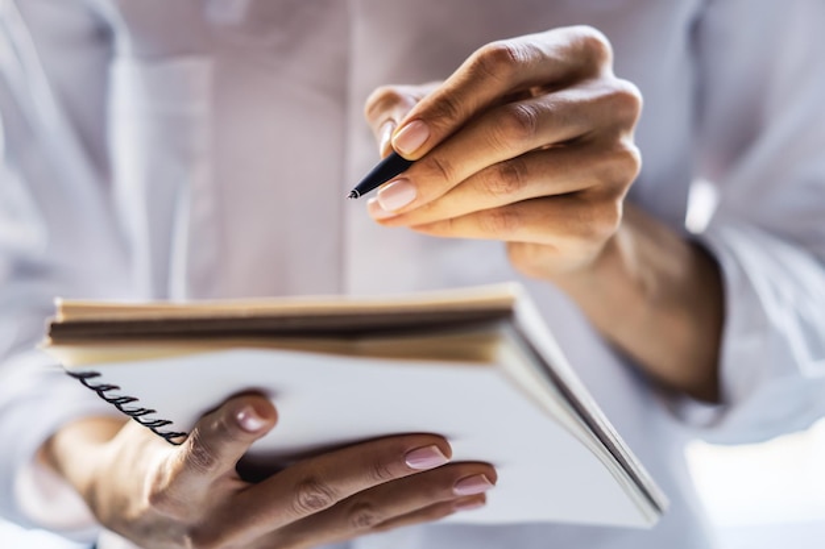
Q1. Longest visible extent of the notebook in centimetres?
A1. 17.9 cm

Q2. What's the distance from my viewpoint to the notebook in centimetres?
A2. 38.7 cm

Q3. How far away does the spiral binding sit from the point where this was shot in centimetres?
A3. 41.7 cm

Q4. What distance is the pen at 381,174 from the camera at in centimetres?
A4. 44.9 cm

